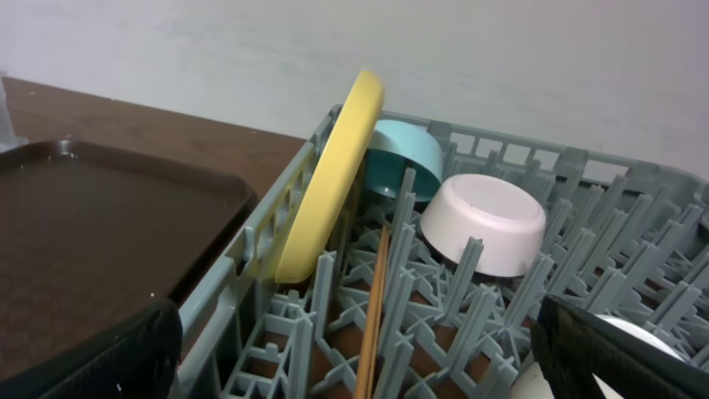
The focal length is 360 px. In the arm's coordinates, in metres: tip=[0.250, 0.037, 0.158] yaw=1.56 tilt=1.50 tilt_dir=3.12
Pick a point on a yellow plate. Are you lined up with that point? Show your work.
Yellow plate: pixel (331, 176)
Spot straight below the gripper: below the image
Offset right in the image ≈ -0.011 m
Offset up in the image ≈ 0.139 m
Image right, in the arm's axes = (cos(yaw), sin(yaw)) = (cos(1.56), sin(1.56)) = (0.011, 1.000)
Image up, in the arm's axes = (-sin(yaw), cos(yaw)) = (-1.000, 0.011)
Move = offset right * image right + offset up * image up = -0.011 * (0.011, 1.000) + 0.139 * (-1.000, 0.011) = (-0.139, -0.009) m
Target = tip + move = (0.250, 0.037) + (-0.139, -0.009) = (0.111, 0.028) m
Length of the move = sqrt((-0.139)^2 + (-0.009)^2) = 0.139 m
Lined up (within 0.02 m)? 0.139 >= 0.02, so no
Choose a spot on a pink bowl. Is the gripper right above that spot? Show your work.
Pink bowl: pixel (486, 226)
Spot straight below the gripper: below the image
Offset right in the image ≈ 0.123 m
Offset up in the image ≈ 0.187 m
Image right, in the arm's axes = (cos(yaw), sin(yaw)) = (cos(1.56), sin(1.56)) = (0.011, 1.000)
Image up, in the arm's axes = (-sin(yaw), cos(yaw)) = (-1.000, 0.011)
Move = offset right * image right + offset up * image up = 0.123 * (0.011, 1.000) + 0.187 * (-1.000, 0.011) = (-0.186, 0.125) m
Target = tip + move = (0.250, 0.037) + (-0.186, 0.125) = (0.064, 0.162) m
Length of the move = sqrt((-0.186)^2 + 0.125^2) = 0.224 m
Lined up (within 0.02 m)? 0.224 >= 0.02, so no
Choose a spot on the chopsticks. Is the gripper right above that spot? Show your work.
Chopsticks: pixel (371, 310)
Spot straight below the gripper: below the image
Offset right in the image ≈ 0.031 m
Offset up in the image ≈ 0.136 m
Image right, in the arm's axes = (cos(yaw), sin(yaw)) = (cos(1.56), sin(1.56)) = (0.011, 1.000)
Image up, in the arm's axes = (-sin(yaw), cos(yaw)) = (-1.000, 0.011)
Move = offset right * image right + offset up * image up = 0.031 * (0.011, 1.000) + 0.136 * (-1.000, 0.011) = (-0.136, 0.032) m
Target = tip + move = (0.250, 0.037) + (-0.136, 0.032) = (0.114, 0.069) m
Length of the move = sqrt((-0.136)^2 + 0.032^2) = 0.140 m
Lined up (within 0.02 m)? 0.140 >= 0.02, so no
